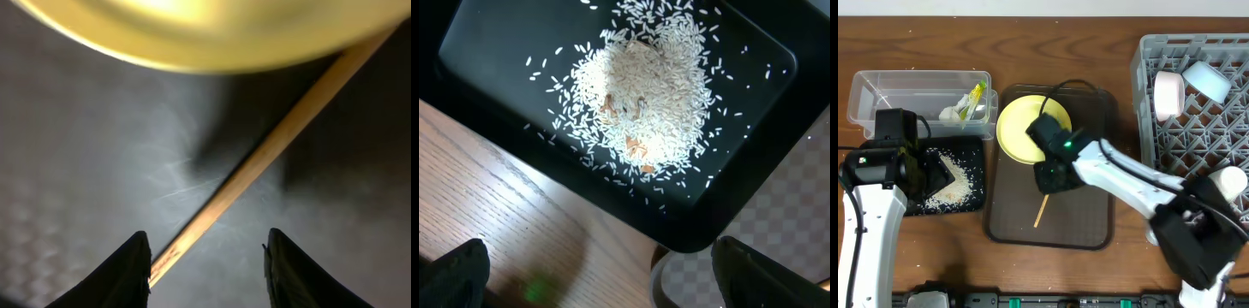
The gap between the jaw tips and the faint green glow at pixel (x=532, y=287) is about 21 cm.
